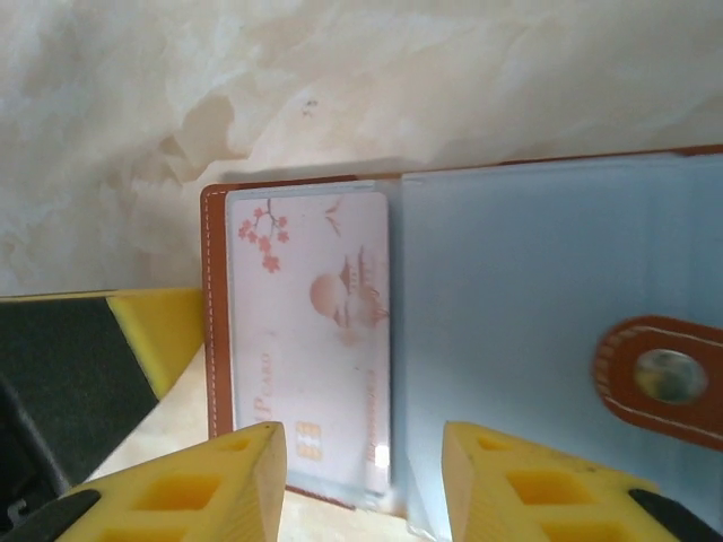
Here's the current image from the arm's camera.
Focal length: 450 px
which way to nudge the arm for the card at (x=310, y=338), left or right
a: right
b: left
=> b: left
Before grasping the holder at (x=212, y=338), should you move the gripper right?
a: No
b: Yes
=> a: No
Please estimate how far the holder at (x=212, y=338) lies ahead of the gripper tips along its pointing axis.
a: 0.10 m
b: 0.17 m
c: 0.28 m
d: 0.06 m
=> d: 0.06 m
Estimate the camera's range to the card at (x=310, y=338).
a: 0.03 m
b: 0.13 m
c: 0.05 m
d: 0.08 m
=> b: 0.13 m
